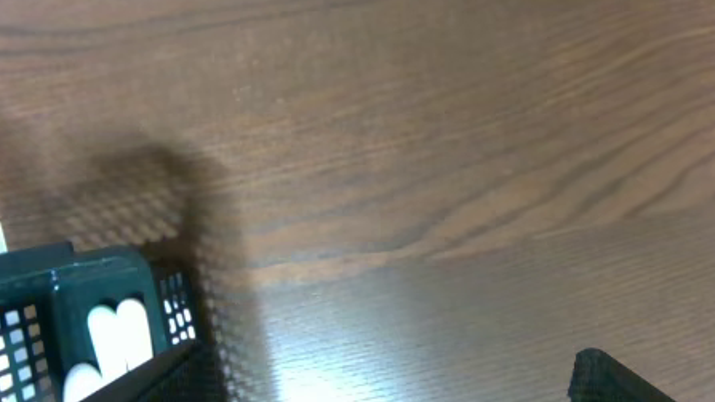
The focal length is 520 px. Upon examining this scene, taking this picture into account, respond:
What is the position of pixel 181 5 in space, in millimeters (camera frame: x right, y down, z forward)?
(-127, -142, 383)

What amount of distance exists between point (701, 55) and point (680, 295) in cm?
17.3

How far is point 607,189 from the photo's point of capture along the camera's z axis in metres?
0.359

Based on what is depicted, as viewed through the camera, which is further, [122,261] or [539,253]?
[539,253]

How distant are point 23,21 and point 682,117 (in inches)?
19.07

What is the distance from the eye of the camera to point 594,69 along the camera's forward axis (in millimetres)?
360

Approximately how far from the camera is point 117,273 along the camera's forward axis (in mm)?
383

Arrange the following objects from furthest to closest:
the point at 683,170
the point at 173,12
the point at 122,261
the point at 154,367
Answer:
the point at 173,12 > the point at 683,170 > the point at 122,261 > the point at 154,367

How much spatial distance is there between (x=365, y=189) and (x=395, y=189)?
2.2cm

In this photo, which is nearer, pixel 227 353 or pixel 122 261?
pixel 122 261

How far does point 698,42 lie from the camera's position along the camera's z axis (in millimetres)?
354

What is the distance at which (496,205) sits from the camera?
36.6 cm

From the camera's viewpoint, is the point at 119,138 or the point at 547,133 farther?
the point at 119,138

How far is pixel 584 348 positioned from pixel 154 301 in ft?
0.961

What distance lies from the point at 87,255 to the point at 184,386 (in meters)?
0.236

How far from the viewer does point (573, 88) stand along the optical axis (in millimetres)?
361

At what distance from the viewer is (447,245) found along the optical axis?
0.369 m

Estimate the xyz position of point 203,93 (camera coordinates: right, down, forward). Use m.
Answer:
(-0.110, -0.078, 0.382)

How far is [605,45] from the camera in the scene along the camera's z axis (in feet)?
1.178

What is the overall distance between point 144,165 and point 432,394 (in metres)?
0.266

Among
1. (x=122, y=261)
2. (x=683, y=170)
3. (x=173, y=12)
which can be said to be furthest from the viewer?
(x=173, y=12)

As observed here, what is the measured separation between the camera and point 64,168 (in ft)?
1.282

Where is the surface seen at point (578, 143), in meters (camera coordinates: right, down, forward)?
(0.158, -0.041, 0.361)
